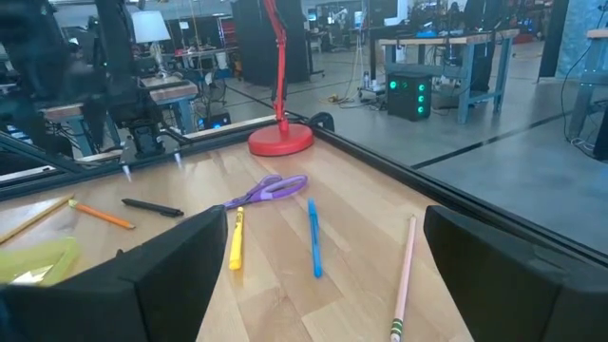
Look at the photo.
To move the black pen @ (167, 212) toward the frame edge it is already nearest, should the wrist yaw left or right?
Right

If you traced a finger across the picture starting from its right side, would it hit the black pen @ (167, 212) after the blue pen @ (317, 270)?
Yes

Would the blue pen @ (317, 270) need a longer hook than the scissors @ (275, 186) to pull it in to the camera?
No

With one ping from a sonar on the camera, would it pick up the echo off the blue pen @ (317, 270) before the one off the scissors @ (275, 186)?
Yes

